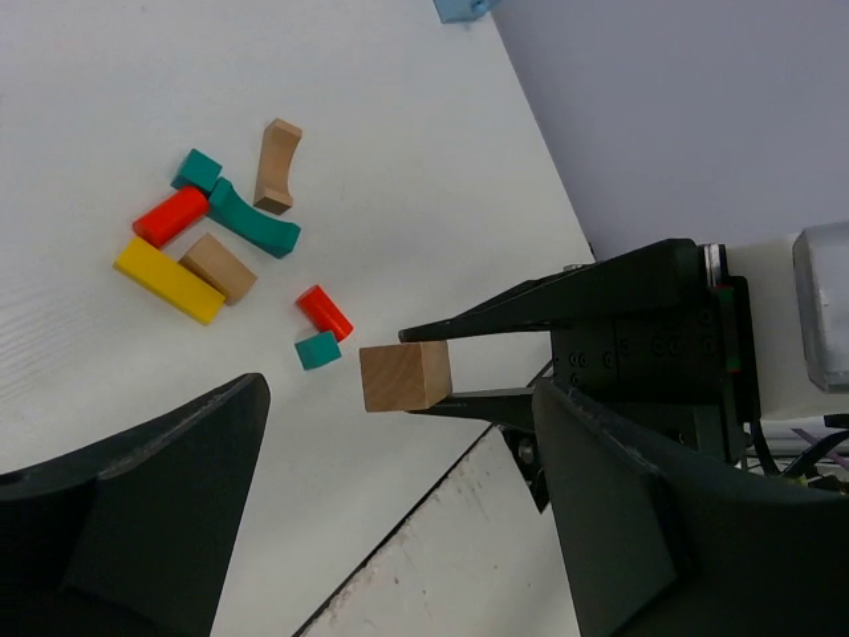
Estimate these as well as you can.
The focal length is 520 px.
Find the distance between the small tan block seen at column 219, row 267 and the teal arch seen at column 254, row 219.
[1] 9.0 centimetres
[2] 3.7 centimetres
[3] 14.0 centimetres
[4] 5.8 centimetres
Answer: [4]
Before I go further, how long is the small tan block seen at column 219, row 267?
[1] 22.8 centimetres
[2] 4.9 centimetres
[3] 10.6 centimetres
[4] 48.9 centimetres
Answer: [2]
How wide should I open the fingers to get around the small tan block seen at column 219, row 267?
[1] 1.4 centimetres
[2] 0.7 centimetres
[3] 0.3 centimetres
[4] 2.9 centimetres
Answer: [4]
In three-dimensional space, how far apart are the yellow bar seen at column 169, row 279 and the teal cube seen at column 317, row 349?
[1] 8.2 centimetres
[2] 18.5 centimetres
[3] 27.7 centimetres
[4] 12.3 centimetres
Answer: [4]
The teal cube seen at column 317, row 349 less wide than 7 centimetres?
[1] Yes
[2] No
Answer: [1]
Which object lies further away from the lens, the yellow bar seen at column 169, row 279 or the tan arch seen at column 276, row 166?
[1] the tan arch
[2] the yellow bar
Answer: [1]
Need depth of the teal cube seen at column 317, row 349 from the camera.
[1] 42.6 centimetres
[2] 83.3 centimetres
Answer: [1]
